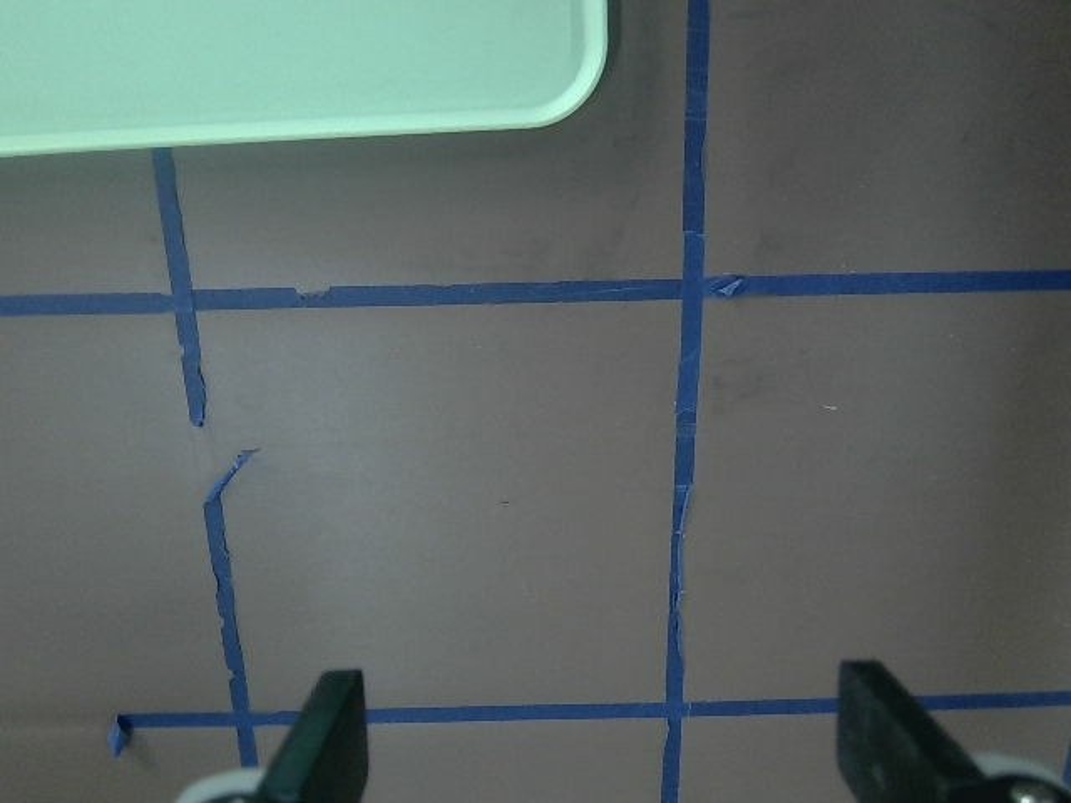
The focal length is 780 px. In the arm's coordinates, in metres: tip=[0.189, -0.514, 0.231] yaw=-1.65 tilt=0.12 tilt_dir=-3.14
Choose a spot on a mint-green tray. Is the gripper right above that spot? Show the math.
Mint-green tray: at (97, 74)
Going straight down, the gripper lands at: (560, 415)
Error right in the image ≈ -0.202 m
Error up in the image ≈ 0.166 m
Image right, in the arm's axes = (cos(yaw), sin(yaw)) = (cos(-1.65), sin(-1.65)) = (-0.079, -0.997)
Image up, in the arm's axes = (-sin(yaw), cos(yaw)) = (0.997, -0.079)
Move = error right * image right + error up * image up = -0.202 * (-0.079, -0.997) + 0.166 * (0.997, -0.079) = (0.181, 0.188) m
New position = tip + move = (0.189, -0.514) + (0.181, 0.188) = (0.370, -0.326) m
Length of the move = sqrt(0.181^2 + 0.188^2) = 0.261 m
Lined up (within 0.02 m)? 0.261 >= 0.02, so no
